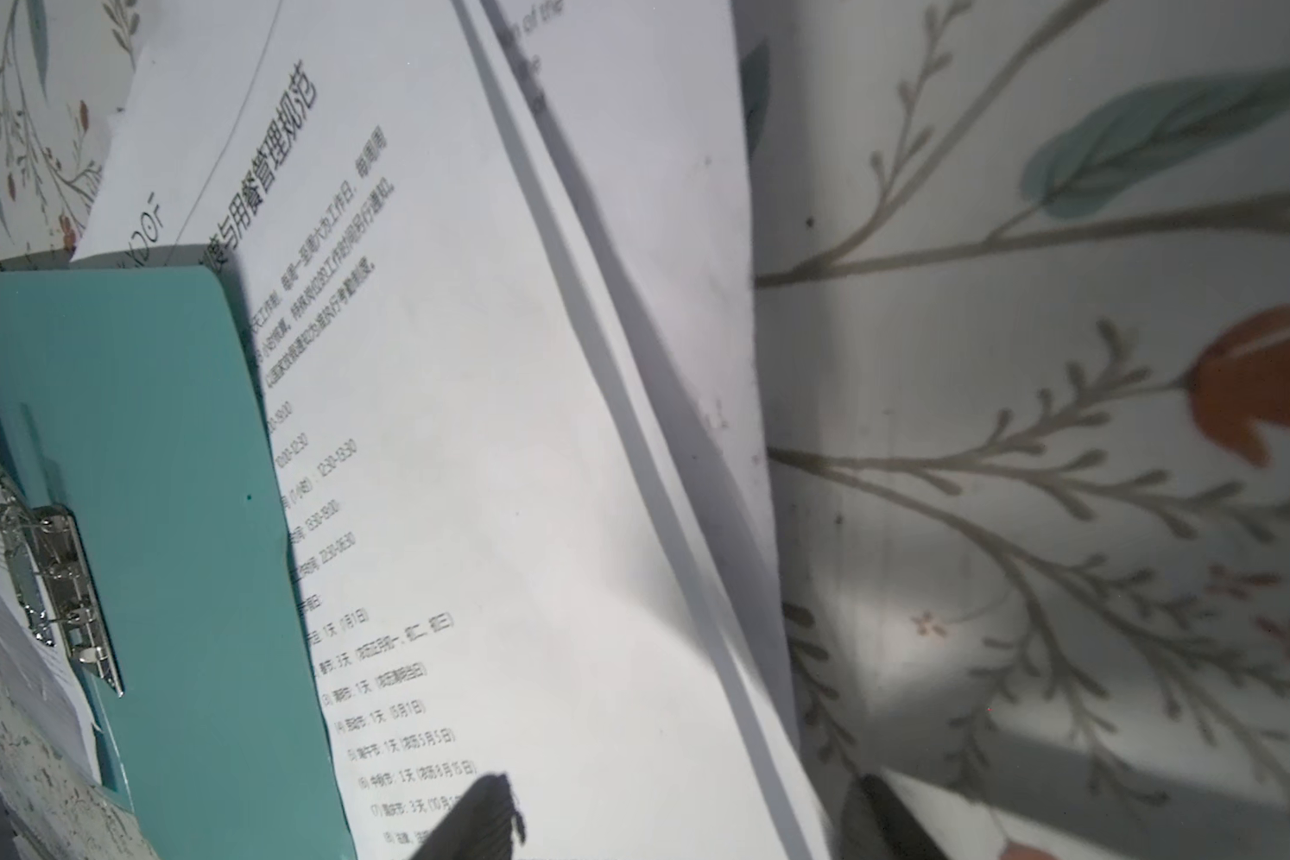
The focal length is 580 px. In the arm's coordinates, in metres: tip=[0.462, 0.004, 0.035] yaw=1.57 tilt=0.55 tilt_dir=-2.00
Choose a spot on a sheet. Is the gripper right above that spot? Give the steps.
Sheet: at (528, 635)
Going straight down, the gripper lands at: (730, 724)
Offset right in the picture ≈ -0.050 m
Offset up in the picture ≈ 0.006 m
Picture right, in the arm's axes = (cos(yaw), sin(yaw)) = (cos(1.57), sin(1.57)) = (0.001, 1.000)
Picture up, in the arm's axes = (-sin(yaw), cos(yaw)) = (-1.000, 0.001)
Move = offset right × picture right + offset up × picture up = -0.050 × (0.001, 1.000) + 0.006 × (-1.000, 0.001) = (-0.006, -0.050) m
Goal = tip + move = (0.462, 0.004) + (-0.006, -0.050) = (0.456, -0.046) m
Distance to move = √((-0.006)² + (-0.050)²) = 0.050 m
Lined up (within 0.02 m)? 0.050 ≥ 0.02, so no
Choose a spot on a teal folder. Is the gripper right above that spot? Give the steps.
Teal folder: at (101, 365)
Going straight down, the gripper lands at: (730, 724)
Offset right in the picture ≈ -0.260 m
Offset up in the picture ≈ 0.056 m
Picture right, in the arm's axes = (cos(yaw), sin(yaw)) = (cos(1.57), sin(1.57)) = (0.001, 1.000)
Picture up, in the arm's axes = (-sin(yaw), cos(yaw)) = (-1.000, 0.001)
Move = offset right × picture right + offset up × picture up = -0.260 × (0.001, 1.000) + 0.056 × (-1.000, 0.001) = (-0.056, -0.260) m
Goal = tip + move = (0.462, 0.004) + (-0.056, -0.260) = (0.406, -0.256) m
Distance to move = √((-0.056)² + (-0.260)²) = 0.266 m
Lined up (within 0.02 m)? 0.266 ≥ 0.02, so no
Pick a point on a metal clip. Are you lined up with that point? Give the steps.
Metal clip: at (38, 534)
Going straight down, the gripper lands at: (730, 724)
Offset right in the picture ≈ -0.376 m
Offset up in the picture ≈ -0.026 m, ignoring height (the point only appears above the landing spot because of the viewpoint)
Picture right, in the arm's axes = (cos(yaw), sin(yaw)) = (cos(1.57), sin(1.57)) = (0.001, 1.000)
Picture up, in the arm's axes = (-sin(yaw), cos(yaw)) = (-1.000, 0.001)
Move = offset right × picture right + offset up × picture up = -0.376 × (0.001, 1.000) + (-0.026) × (-1.000, 0.001) = (0.026, -0.376) m
Goal = tip + move = (0.462, 0.004) + (0.026, -0.376) = (0.488, -0.372) m
Distance to move = √(0.026² + (-0.376)²) = 0.377 m
Lined up (within 0.02 m)? 0.377 ≥ 0.02, so no
